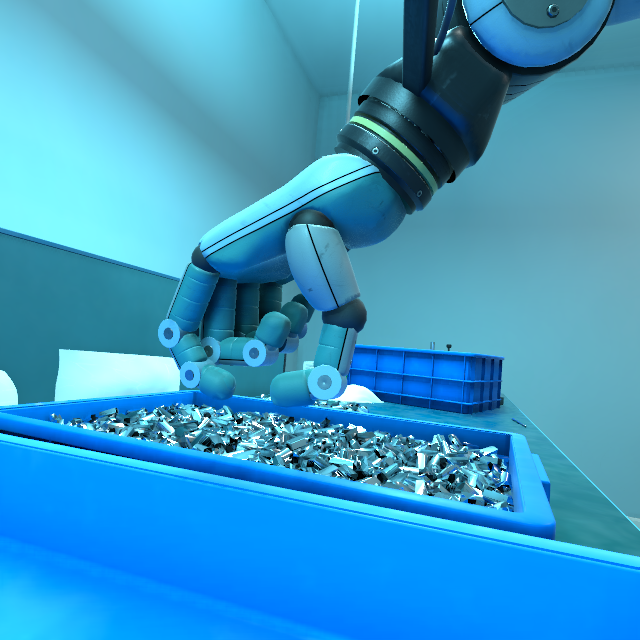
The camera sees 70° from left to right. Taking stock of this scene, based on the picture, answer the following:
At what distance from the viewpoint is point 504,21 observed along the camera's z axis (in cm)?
19.3

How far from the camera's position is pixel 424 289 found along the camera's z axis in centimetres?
296.5

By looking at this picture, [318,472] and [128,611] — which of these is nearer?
[128,611]

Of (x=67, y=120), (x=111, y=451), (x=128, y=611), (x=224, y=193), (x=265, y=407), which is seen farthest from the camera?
(x=224, y=193)

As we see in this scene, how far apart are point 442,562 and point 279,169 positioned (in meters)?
2.754

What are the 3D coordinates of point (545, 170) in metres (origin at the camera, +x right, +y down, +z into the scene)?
(1.385, -0.918, 2.796)

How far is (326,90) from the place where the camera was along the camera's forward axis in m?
3.224

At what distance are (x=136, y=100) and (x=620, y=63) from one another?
2.754 metres

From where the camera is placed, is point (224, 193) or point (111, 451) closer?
point (111, 451)

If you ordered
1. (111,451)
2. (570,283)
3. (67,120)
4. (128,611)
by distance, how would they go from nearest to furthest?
(128,611) < (111,451) < (67,120) < (570,283)

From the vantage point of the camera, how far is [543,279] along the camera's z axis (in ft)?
9.015

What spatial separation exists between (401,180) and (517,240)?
288.4 centimetres

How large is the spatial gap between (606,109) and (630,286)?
1074 mm

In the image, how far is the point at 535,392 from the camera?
8.888 ft

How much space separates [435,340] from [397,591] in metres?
2.814

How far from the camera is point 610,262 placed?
2.644 m

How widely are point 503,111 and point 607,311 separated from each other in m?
1.399

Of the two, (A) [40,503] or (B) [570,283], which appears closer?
(A) [40,503]

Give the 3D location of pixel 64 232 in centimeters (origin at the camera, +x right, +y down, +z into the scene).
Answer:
(-75.4, -25.8, 134.3)

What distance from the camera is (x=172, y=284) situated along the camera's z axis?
29.65 inches

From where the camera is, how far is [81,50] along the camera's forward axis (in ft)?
4.464

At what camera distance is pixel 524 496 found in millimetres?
246

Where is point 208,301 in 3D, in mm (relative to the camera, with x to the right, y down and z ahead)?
(-60, -10, 246)
